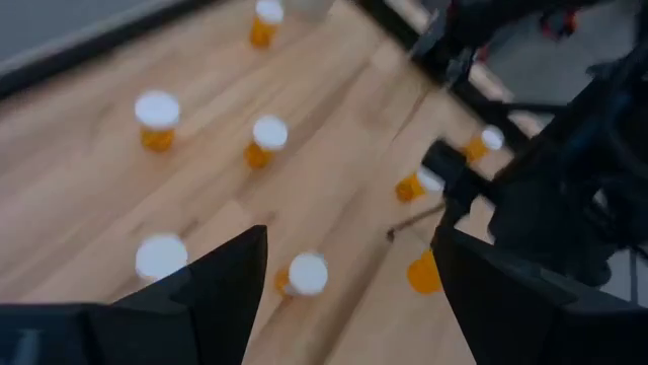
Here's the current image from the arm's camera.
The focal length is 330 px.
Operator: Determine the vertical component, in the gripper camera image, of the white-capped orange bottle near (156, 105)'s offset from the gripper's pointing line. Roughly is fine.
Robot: up by 14 mm
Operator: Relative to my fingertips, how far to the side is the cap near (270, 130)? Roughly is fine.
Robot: left by 83 mm
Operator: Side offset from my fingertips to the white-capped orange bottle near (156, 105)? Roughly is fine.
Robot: left by 203 mm
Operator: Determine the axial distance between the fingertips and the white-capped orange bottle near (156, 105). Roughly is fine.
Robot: 279 mm
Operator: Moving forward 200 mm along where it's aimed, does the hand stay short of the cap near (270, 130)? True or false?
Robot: true
